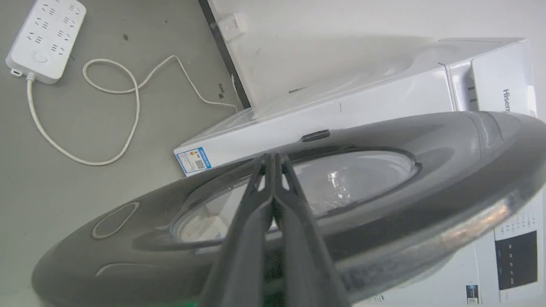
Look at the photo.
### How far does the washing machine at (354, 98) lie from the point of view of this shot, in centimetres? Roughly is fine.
55 centimetres.

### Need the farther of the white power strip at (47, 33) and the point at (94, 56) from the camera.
The point at (94, 56).

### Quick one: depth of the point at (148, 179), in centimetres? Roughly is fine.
67 centimetres.

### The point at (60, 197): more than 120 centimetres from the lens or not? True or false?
False.

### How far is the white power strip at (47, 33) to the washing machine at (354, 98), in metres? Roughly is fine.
0.72 metres.

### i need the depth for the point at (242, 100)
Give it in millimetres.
1180 millimetres.

